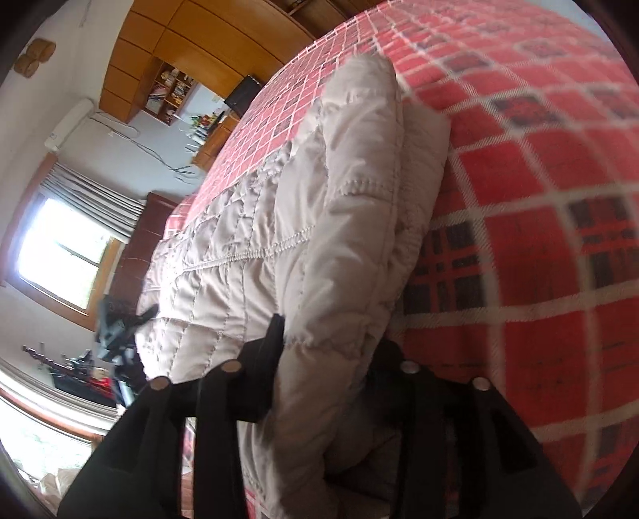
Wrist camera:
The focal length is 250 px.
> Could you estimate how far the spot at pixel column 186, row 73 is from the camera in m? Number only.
1.513
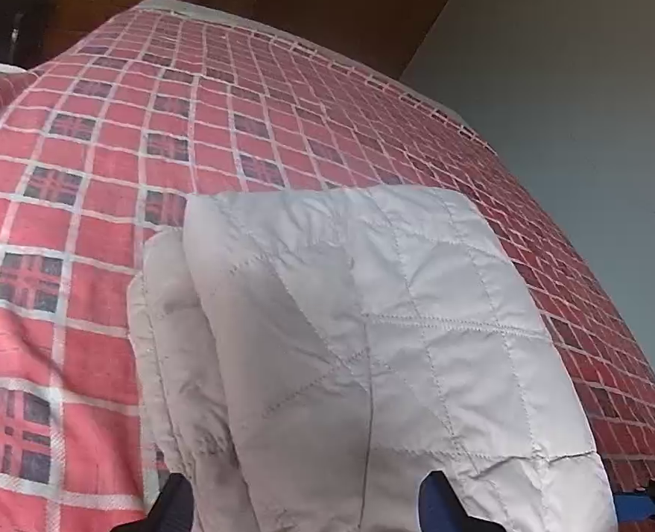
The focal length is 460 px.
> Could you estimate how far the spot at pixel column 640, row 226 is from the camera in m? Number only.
1.150
